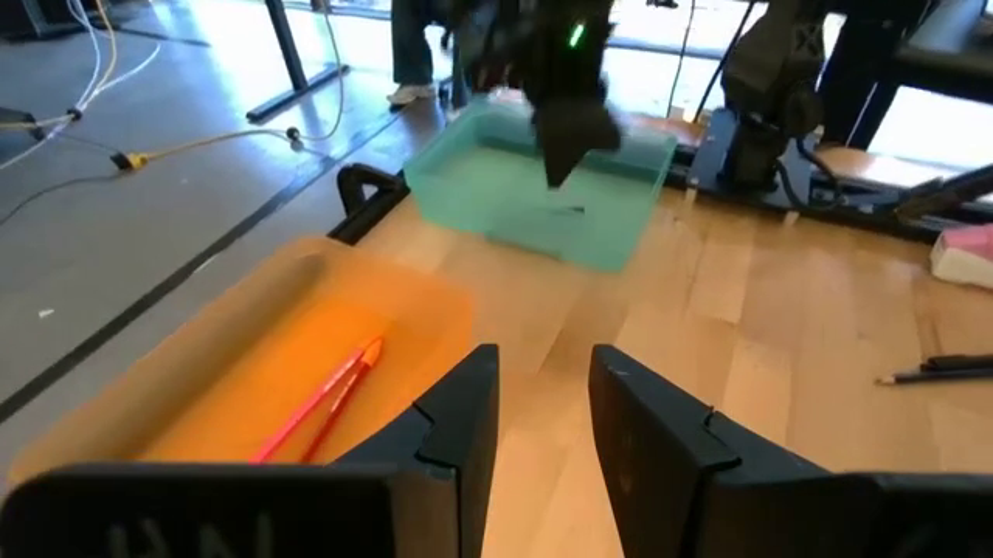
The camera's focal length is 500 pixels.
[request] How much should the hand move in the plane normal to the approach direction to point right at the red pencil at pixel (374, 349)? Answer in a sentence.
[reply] In the tool frame, pointing the fingers straight at the red pencil at pixel (374, 349) calls for a shift of 11.8 cm to the left and 14.2 cm down.
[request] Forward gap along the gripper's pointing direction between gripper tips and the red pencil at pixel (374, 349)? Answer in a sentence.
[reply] Along the gripper's pointing direction, the red pencil at pixel (374, 349) lies ahead of the fingertips by 28.5 cm.
